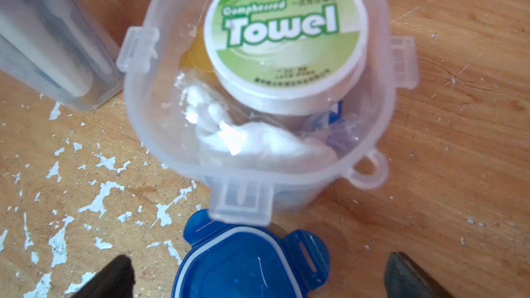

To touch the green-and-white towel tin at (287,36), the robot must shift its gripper 0.8cm right, 7.0cm up and 3.0cm forward.
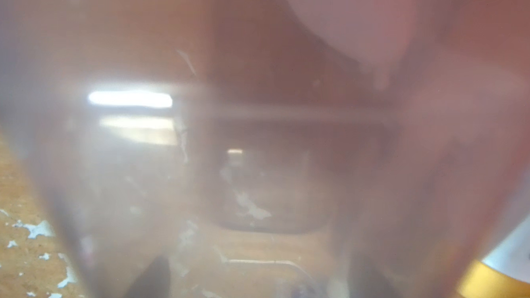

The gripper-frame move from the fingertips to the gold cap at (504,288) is 11.6cm right, 3.7cm down and 1.8cm forward.
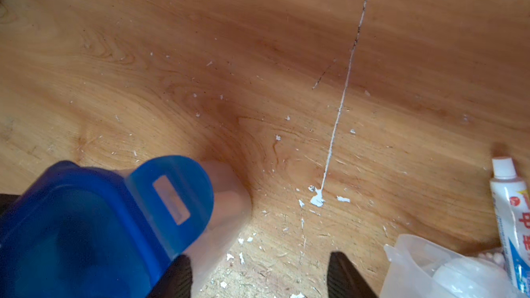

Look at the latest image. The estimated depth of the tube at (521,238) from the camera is 17.9cm.
